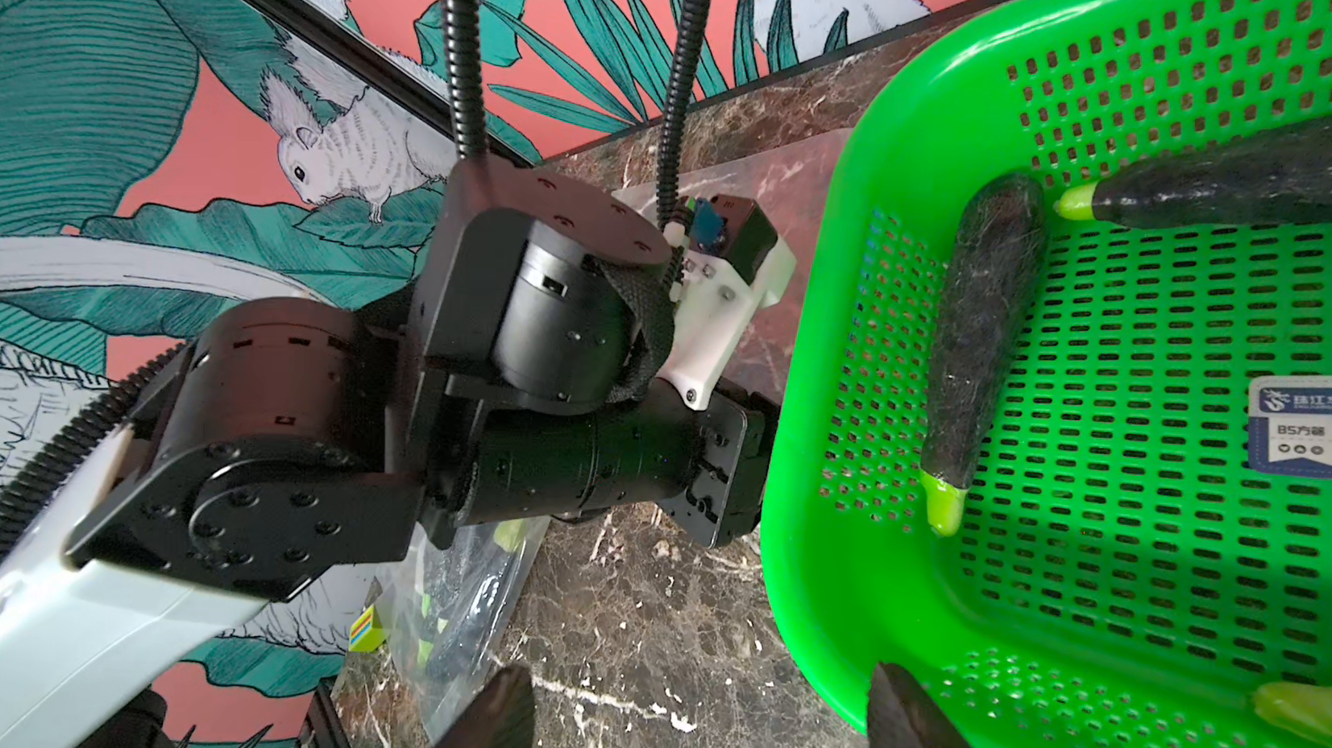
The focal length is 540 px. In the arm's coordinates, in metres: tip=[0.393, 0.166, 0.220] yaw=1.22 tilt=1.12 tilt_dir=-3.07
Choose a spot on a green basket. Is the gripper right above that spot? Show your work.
Green basket: at (1144, 579)
Going straight down, the gripper lands at: (957, 695)
Gap right in the picture ≈ 0.061 m
Gap up in the picture ≈ 0.038 m
Picture right, in the arm's axes = (cos(yaw), sin(yaw)) = (cos(1.22), sin(1.22)) = (0.344, 0.939)
Picture up, in the arm's axes = (-sin(yaw), cos(yaw)) = (-0.939, 0.344)
Move = gap right · picture right + gap up · picture up = 0.061 · (0.344, 0.939) + 0.038 · (-0.939, 0.344) = (-0.015, 0.070) m
Goal = tip + move = (0.393, 0.166) + (-0.015, 0.070) = (0.378, 0.236) m
Length of the move = √((-0.015)² + 0.070²) = 0.072 m
Lined up (within 0.02 m)? 0.072 ≥ 0.02, so no
